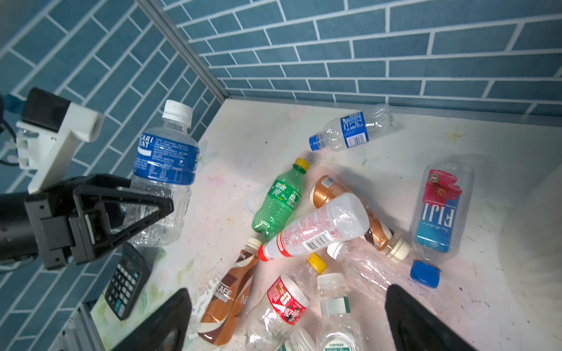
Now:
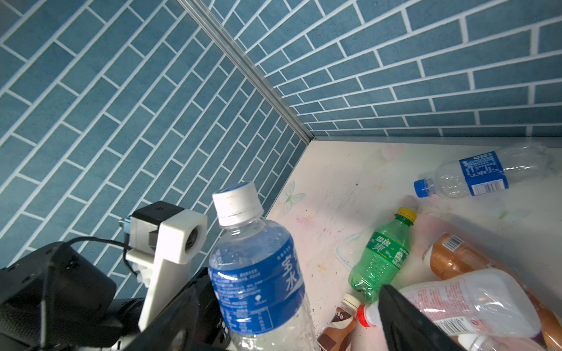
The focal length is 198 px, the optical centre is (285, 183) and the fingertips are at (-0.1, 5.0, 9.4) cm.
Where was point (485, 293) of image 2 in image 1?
[339, 209]
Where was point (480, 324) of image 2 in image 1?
[335, 233]
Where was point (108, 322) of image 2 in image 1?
out of view
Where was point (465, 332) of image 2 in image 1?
[329, 243]
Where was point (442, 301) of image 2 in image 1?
[314, 222]
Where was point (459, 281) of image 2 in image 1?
[326, 205]
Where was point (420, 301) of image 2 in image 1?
[301, 227]
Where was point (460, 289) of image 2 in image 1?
[326, 210]
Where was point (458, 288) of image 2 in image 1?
[325, 210]
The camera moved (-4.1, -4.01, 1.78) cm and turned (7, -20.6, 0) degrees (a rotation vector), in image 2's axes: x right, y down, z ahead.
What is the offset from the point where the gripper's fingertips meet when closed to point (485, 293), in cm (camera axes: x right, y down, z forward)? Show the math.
Match in image 1: (339, 209)
Lens distortion: small
With the camera's turn undone = (339, 209) rotated by (-7, 20.6, 0) degrees = (431, 242)
Disparity in x = 431 − 485 = -54 px
Pixels from centre = 431 − 285 = 146 px
Depth = (focal length × move right − pixels from centre × move ahead) / disparity = (198 × (-4.1) − 146 × 1.78) / (-54) = (-811.8 − 259.88) / (-54) = -1071.68 / (-54) = 19.8 cm
Right of the camera ≈ 20.0 cm
Down from the camera ≈ 10.2 cm
Offset = (right, down, depth) − fingertips = (20.0, 10.2, 19.8) − (-0.1, 5.0, 9.4) = (20.1, 5.2, 10.4) cm
Between the fingers? no
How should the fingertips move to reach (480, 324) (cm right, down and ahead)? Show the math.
Match in image 1: (335, 233)
Lens distortion: small
With the camera's turn undone = (335, 233) rotated by (-7, 20.6, 0) degrees = (427, 272)
Disparity in x = 427 − 480 = -53 px
Pixels from centre = 427 − 285 = 142 px
Depth = (focal length × move right − pixels from centre × move ahead) / disparity = (198 × (-4.1) − 142 × 1.78) / (-53) = (-811.8 − 252.76) / (-53) = -1064.56 / (-53) = 20.1 cm
Right of the camera ≈ 19.8 cm
Down from the camera ≈ 13.4 cm
Offset = (right, down, depth) − fingertips = (19.8, 13.4, 20.1) − (-0.1, 5.0, 9.4) = (19.9, 8.4, 10.7) cm
Between the fingers? no
